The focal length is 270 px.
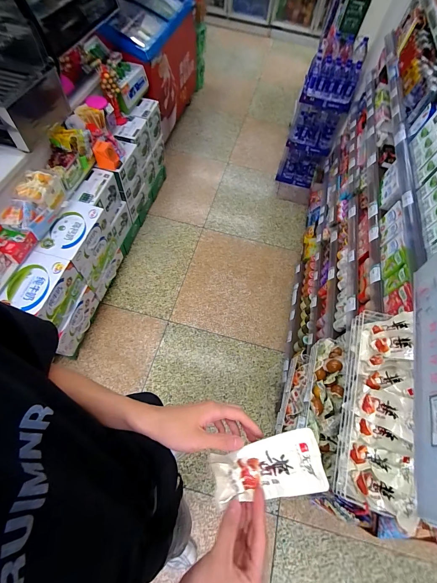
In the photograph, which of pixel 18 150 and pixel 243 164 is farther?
pixel 243 164

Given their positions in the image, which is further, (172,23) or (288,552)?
(172,23)

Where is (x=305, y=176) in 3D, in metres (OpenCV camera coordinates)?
(0.737, -0.975, 2.277)

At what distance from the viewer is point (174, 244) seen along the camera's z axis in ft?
6.442

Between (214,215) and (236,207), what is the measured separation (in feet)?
0.670

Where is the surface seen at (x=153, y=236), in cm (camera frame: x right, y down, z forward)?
(-47.8, -40.1, 197.1)

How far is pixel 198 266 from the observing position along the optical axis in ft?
6.246

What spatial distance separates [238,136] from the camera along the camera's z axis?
100.24 inches

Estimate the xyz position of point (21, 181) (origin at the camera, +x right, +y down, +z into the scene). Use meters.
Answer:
(-0.869, -0.484, 1.186)

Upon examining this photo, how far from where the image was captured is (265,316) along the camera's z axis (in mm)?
1776

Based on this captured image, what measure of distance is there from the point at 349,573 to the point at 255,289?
4.906ft

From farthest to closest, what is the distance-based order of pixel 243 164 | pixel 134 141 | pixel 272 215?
pixel 243 164
pixel 272 215
pixel 134 141

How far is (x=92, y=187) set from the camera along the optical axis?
142.5cm

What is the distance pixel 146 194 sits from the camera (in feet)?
6.302

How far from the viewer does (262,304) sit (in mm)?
1802

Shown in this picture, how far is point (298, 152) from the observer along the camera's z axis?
2.112m

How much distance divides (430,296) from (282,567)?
148.6 cm

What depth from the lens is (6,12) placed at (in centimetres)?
111.5

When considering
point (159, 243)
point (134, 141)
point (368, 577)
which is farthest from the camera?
point (159, 243)

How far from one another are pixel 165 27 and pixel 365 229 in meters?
2.117

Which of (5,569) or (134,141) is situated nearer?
(5,569)

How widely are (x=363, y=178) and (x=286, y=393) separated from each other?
1.060m

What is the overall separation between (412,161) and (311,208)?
1090mm
